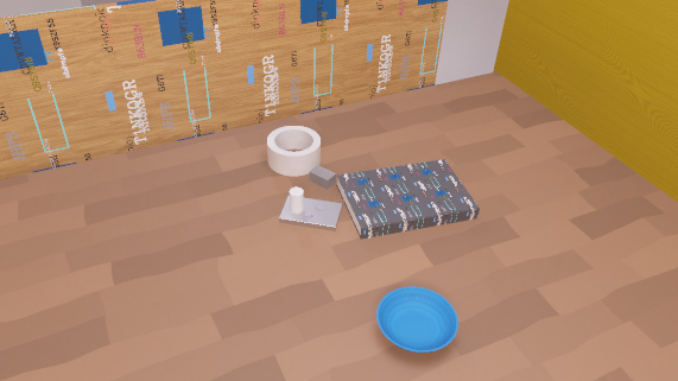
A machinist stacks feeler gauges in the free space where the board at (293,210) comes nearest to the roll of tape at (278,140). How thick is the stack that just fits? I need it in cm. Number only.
7.0
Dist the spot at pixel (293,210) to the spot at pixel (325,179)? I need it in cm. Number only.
10.1
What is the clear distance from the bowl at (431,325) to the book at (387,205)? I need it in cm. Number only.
14.2
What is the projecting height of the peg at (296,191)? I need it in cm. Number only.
4.1
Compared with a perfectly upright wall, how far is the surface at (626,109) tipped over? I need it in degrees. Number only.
0
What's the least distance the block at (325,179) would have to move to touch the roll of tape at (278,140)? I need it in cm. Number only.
1.2
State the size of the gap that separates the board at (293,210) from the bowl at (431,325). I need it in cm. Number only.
17.8
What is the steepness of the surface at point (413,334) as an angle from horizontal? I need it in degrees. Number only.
0
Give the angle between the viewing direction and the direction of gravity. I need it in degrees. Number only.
51
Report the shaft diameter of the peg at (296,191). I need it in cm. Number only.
2.5
